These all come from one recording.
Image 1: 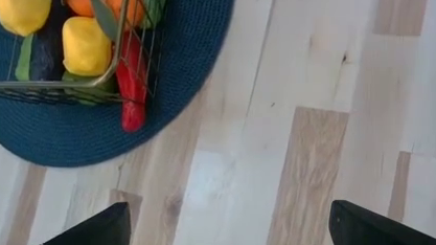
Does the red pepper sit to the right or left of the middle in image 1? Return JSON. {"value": "left"}
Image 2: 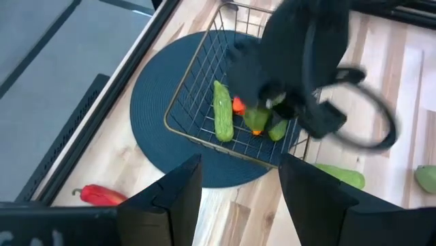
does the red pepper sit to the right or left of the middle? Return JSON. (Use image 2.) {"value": "left"}
